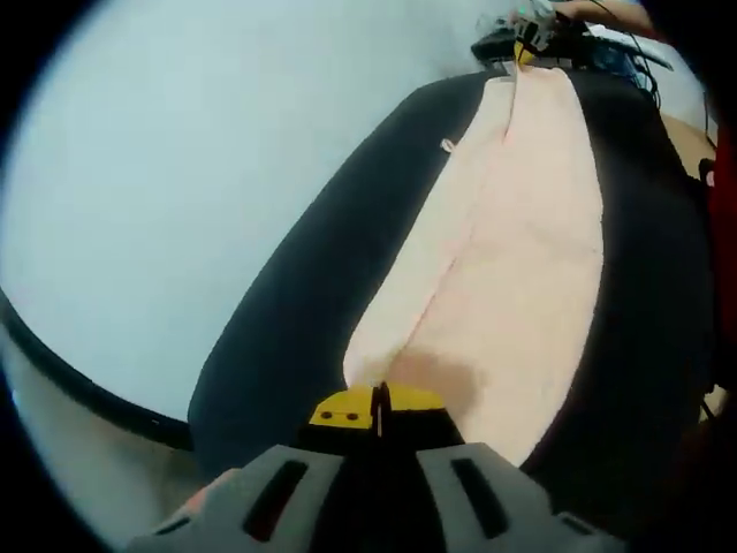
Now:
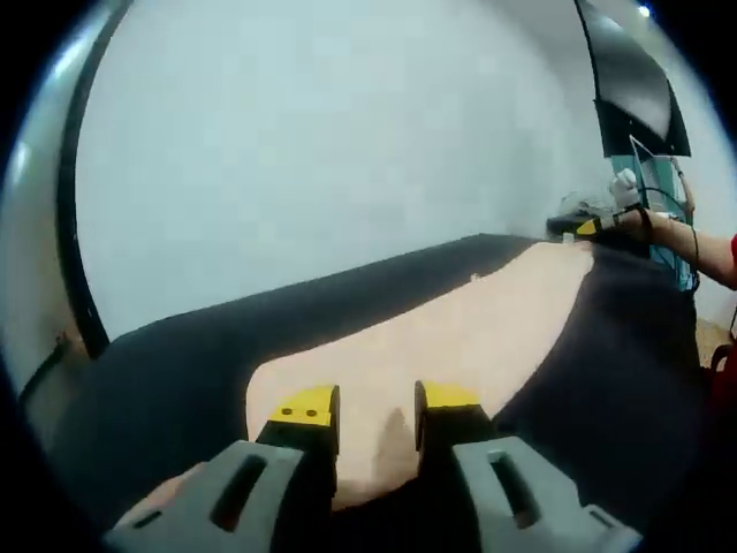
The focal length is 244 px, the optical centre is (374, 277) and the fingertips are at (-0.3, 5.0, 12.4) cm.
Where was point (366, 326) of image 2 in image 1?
[399, 248]
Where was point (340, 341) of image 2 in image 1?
[390, 276]
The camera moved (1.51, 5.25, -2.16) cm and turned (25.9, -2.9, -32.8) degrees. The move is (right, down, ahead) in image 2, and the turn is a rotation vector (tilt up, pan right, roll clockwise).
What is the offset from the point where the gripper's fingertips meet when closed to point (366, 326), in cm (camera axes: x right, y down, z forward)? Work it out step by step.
In image 1: (399, 248)
Lens distortion: small
With the camera's turn undone = (399, 248) rotated by (-25.9, 2.9, 32.8) degrees = (393, 379)
Shift in y = 379 − 326 = 53 px
Pixels from centre = 379 − 277 = 102 px
Depth = (focal length × move down − pixels from centre × move ahead) ÷ shift = (244 × 5.25 − 102 × (-2.16)) ÷ 53 = (1281 − (-220.32)) ÷ 53 = 1501.32 ÷ 53 = 28.3 cm
Right of the camera = (x − centre x) × depth ÷ focal length = (366 − 374) × 28.3 ÷ 244 = -0.9 cm
Down from the camera = (y − centre y) × depth ÷ focal length = (326 − 277) × 28.3 ÷ 244 = 5.7 cm
From the fingertips = (right, down, depth) − fingertips = (-0.9, 5.7, 28.3) − (-0.3, 5.0, 12.4) = (-0.6, 0.7, 15.9) cm
Between the fingers? no
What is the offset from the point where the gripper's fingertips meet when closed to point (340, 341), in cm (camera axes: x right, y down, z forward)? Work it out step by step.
In image 1: (390, 276)
Lens distortion: small
With the camera's turn undone = (390, 276) rotated by (-25.9, 2.9, 32.8) degrees = (369, 402)
Shift in y = 402 − 341 = 61 px
Pixels from centre = 402 − 277 = 125 px
Depth = (focal length × move down − pixels from centre × move ahead) ÷ shift = (244 × 5.25 − 125 × (-2.16)) ÷ 61 = (1281 − (-270)) ÷ 61 = 1551 ÷ 61 = 25.4 cm
Right of the camera ≈ -3.6 cm
Down from the camera ≈ 6.8 cm
From the fingertips = (right, down, depth) − fingertips = (-3.6, 6.8, 25.4) − (-0.3, 5.0, 12.4) = (-3.3, 1.8, 13.0) cm
Between the fingers? no
